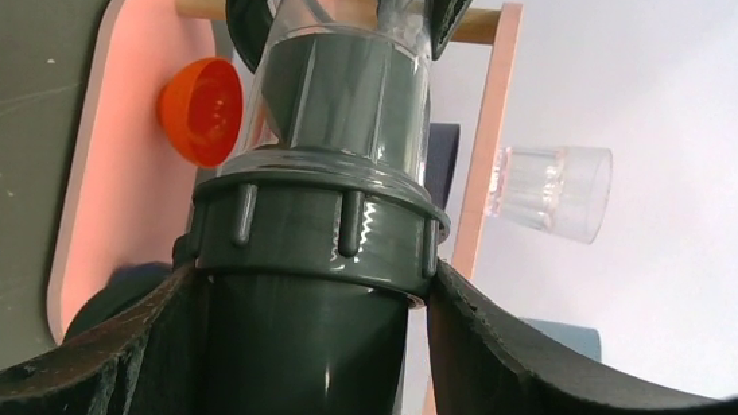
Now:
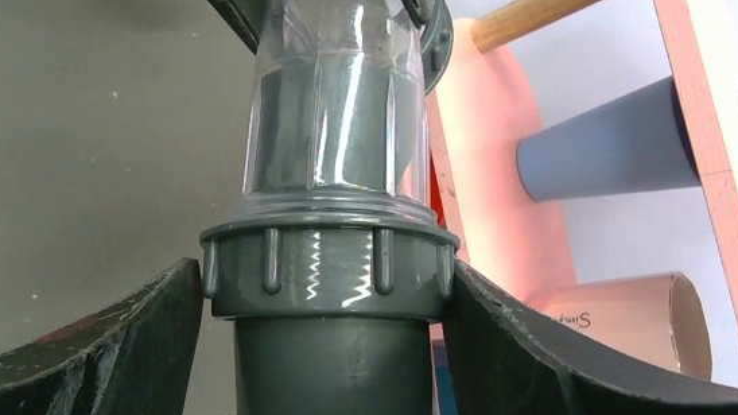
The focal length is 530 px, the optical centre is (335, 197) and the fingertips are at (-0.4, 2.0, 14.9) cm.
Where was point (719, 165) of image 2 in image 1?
[477, 206]
